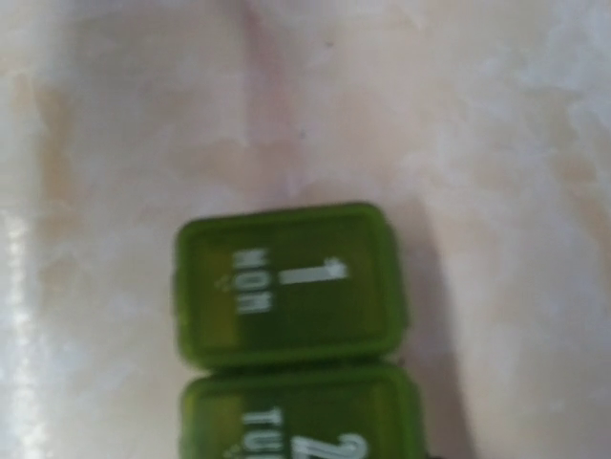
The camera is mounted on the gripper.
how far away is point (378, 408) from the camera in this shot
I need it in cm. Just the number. 7.8
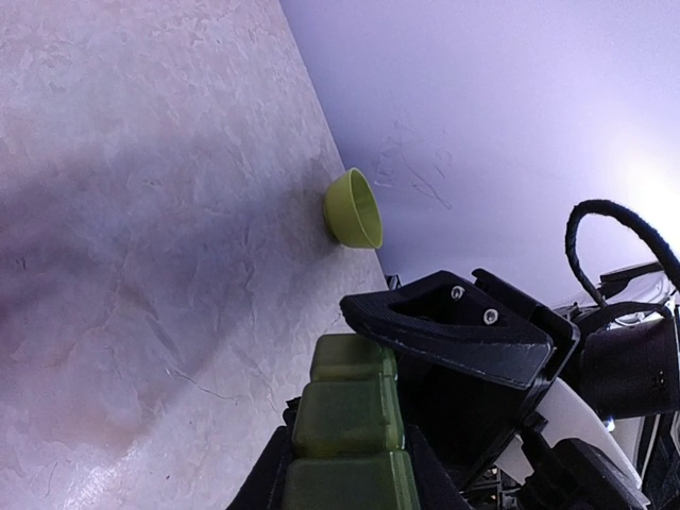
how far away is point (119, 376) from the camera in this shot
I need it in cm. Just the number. 16.7
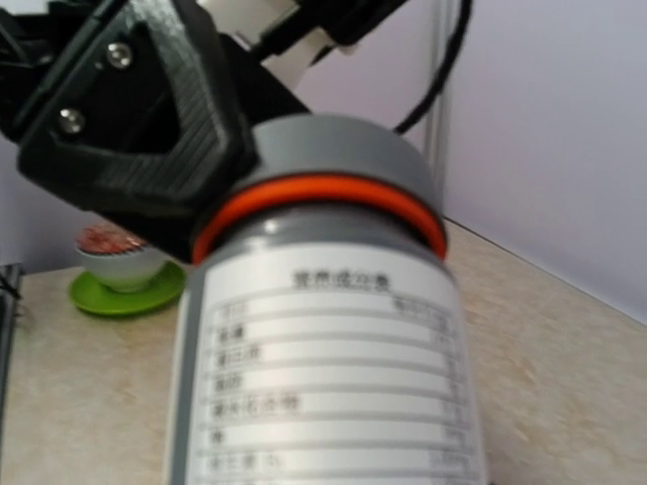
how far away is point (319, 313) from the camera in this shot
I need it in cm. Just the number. 6.6
